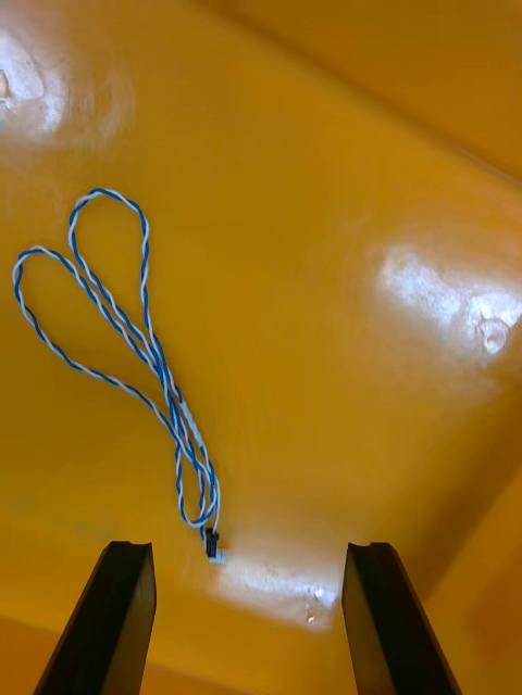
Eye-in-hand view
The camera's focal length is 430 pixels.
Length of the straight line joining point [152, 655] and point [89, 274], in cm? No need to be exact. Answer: Just about 19 cm.
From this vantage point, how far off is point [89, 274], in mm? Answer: 157 mm.
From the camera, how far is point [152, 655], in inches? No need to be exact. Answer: About 8 in.
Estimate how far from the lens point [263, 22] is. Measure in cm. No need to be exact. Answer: Estimated at 14 cm.
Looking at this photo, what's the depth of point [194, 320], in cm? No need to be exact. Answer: Maybe 16 cm.
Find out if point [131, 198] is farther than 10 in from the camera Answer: no
